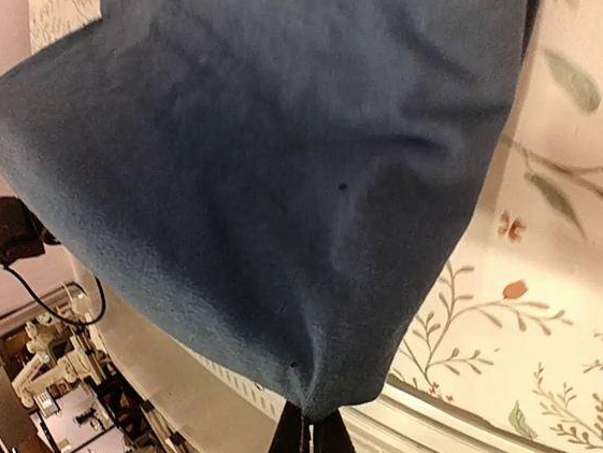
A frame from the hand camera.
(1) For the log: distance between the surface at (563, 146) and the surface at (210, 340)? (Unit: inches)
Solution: 5.2
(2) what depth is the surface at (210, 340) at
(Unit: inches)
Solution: 4.5
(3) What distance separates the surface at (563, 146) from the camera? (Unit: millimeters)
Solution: 94
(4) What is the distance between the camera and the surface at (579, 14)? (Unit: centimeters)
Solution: 7.4
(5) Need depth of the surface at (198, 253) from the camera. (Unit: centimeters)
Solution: 12.8
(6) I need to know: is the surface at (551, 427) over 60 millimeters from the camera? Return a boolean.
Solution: true
